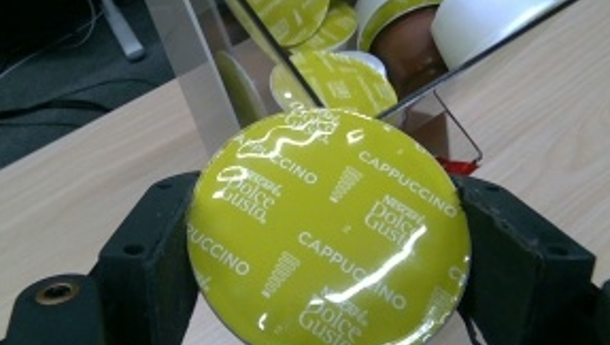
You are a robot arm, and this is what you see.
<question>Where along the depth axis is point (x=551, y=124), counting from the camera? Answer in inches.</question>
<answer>16.0 inches</answer>
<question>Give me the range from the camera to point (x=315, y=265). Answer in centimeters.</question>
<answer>8.1 centimeters</answer>
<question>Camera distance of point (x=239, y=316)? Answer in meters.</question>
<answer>0.078 meters</answer>
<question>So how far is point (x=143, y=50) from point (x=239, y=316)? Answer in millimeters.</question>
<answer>1878 millimeters</answer>
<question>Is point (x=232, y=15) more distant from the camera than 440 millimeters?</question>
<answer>nope</answer>
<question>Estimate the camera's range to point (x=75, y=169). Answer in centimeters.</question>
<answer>45.1 centimeters</answer>
